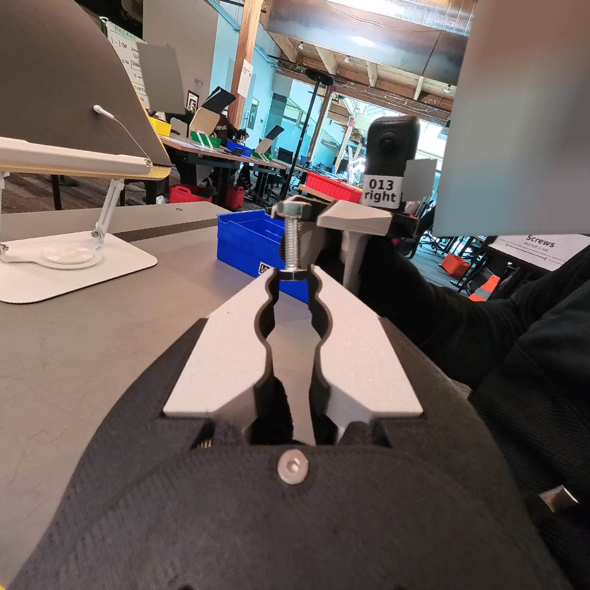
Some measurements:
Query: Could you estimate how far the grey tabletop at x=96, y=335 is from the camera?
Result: 30.8 centimetres.
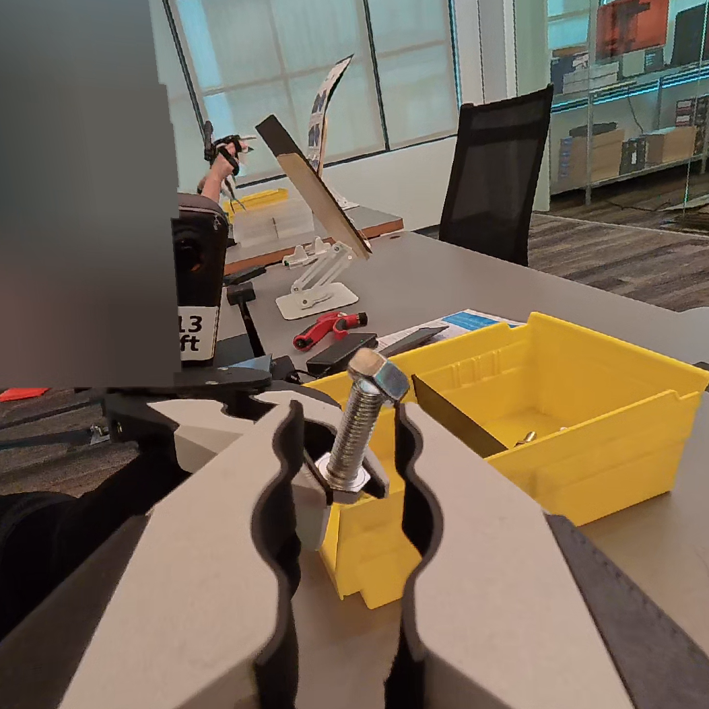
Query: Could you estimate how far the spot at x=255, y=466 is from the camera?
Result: 10.2 centimetres.
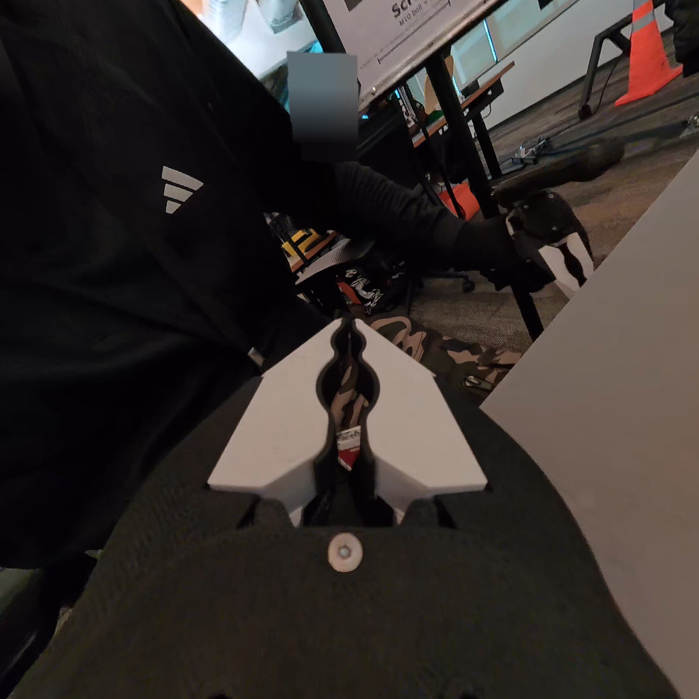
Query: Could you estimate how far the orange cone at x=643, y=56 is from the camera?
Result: 212.2 centimetres.
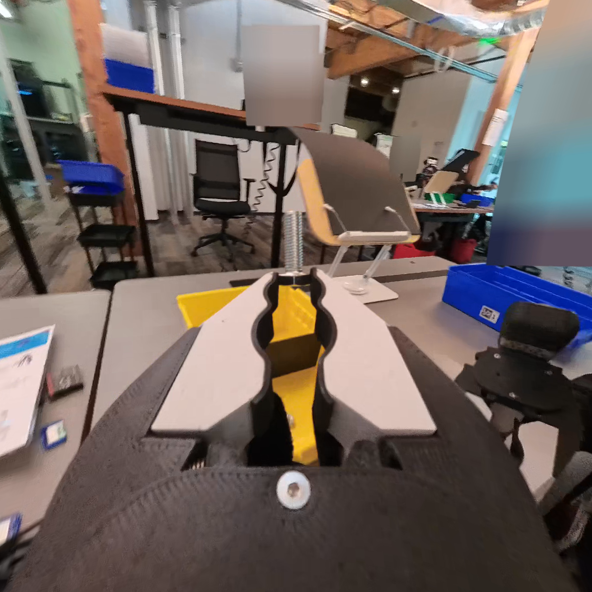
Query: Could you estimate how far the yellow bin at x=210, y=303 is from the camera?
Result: 47.5 centimetres.
